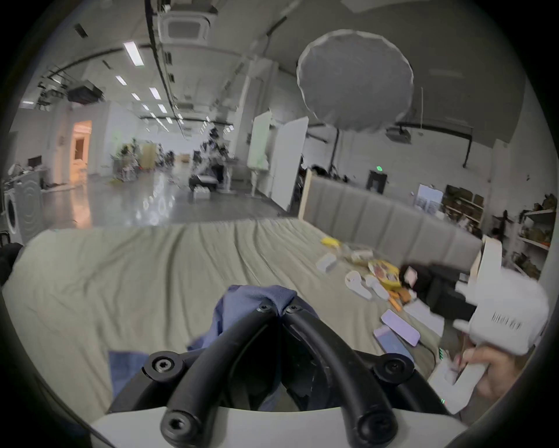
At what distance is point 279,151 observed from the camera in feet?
10.73

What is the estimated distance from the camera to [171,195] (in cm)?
298.4

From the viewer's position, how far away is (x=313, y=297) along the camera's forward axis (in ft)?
1.70

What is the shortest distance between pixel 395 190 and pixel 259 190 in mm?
5045

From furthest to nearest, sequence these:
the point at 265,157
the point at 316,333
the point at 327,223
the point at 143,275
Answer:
1. the point at 265,157
2. the point at 327,223
3. the point at 143,275
4. the point at 316,333

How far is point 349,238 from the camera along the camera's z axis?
3.021 ft

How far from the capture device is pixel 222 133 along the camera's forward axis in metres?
5.98

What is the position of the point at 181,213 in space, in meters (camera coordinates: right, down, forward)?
(-1.519, -0.172, 2.274)

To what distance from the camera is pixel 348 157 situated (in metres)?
7.07

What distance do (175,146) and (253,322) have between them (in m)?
7.49

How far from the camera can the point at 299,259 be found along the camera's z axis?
73.4 cm

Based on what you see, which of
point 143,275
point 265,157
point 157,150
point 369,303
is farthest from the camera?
point 157,150

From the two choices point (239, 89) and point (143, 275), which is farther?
point (239, 89)

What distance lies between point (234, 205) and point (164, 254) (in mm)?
2592

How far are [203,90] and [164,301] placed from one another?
774.8 cm

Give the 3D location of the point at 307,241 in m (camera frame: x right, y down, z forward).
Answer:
(0.159, 0.094, 0.933)

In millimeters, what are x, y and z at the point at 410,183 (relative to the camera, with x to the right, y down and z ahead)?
(4725, -1475, 4662)

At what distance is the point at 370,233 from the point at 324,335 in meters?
0.87

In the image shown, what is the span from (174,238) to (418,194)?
6.66m

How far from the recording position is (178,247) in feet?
2.03

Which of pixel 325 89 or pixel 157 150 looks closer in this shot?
pixel 325 89

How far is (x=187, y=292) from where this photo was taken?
1.389 feet

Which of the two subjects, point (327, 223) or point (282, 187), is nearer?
point (327, 223)
